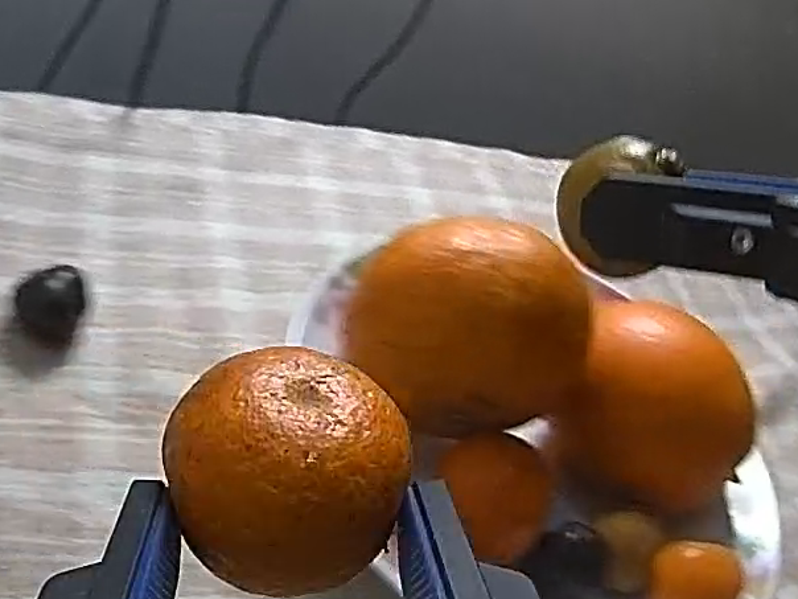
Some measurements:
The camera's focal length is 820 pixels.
- Would a 6 cm slot accommodate the orange at (287, 451) widthwise? Return a boolean.
- True
- quick check: the dark fruit at (52, 295) or the orange at (287, 451) closer to cam? Reply in plain English.
- Of the dark fruit at (52, 295) and the orange at (287, 451), the shallower in depth is the orange.
- Please report the distance between the lens and the white floral plate at (741, 522). Reply in plain English.
- The distance from the camera to the white floral plate at (741, 522) is 23.9 cm.
